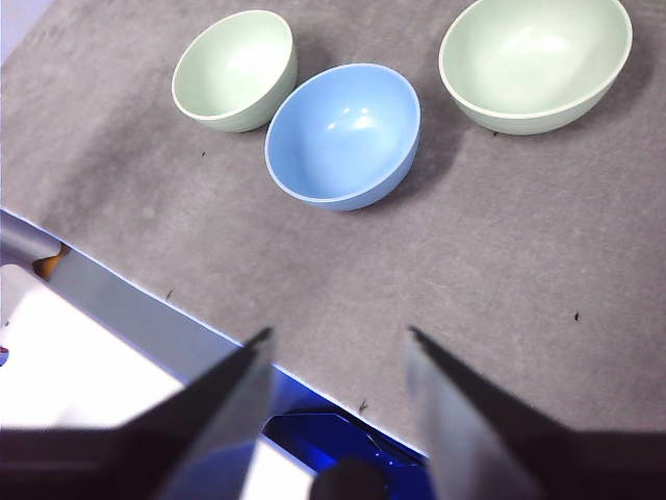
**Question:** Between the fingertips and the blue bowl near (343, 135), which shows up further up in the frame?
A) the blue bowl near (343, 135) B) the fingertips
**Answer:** A) the blue bowl near (343, 135)

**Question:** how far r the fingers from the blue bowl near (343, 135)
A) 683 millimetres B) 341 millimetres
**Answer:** B) 341 millimetres

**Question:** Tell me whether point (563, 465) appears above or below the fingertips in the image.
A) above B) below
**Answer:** B) below

